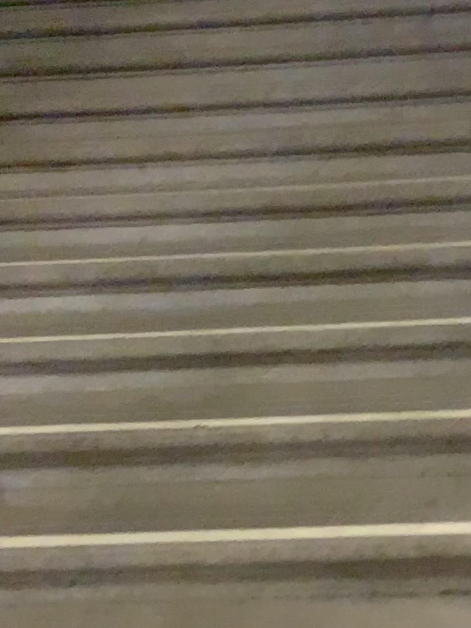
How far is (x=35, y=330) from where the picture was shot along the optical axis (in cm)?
297

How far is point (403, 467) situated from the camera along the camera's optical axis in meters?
2.43

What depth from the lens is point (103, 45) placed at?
4461 mm

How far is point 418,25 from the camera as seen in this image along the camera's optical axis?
431 cm

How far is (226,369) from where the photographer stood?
9.07 ft

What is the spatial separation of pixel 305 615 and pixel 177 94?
2.44m

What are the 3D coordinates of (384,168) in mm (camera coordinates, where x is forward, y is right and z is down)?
(3499, 499, -488)

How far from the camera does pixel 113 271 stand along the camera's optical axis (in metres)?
3.15

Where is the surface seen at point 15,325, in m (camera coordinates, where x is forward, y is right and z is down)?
(3.00, -0.62, 0.03)

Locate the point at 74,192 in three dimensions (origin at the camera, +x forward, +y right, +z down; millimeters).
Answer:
(3522, -532, -399)

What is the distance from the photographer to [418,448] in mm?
2467

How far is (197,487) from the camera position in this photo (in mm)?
2443

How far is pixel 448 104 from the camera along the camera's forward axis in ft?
12.6

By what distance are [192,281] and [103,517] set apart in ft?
2.93

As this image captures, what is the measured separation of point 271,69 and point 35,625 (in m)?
2.59
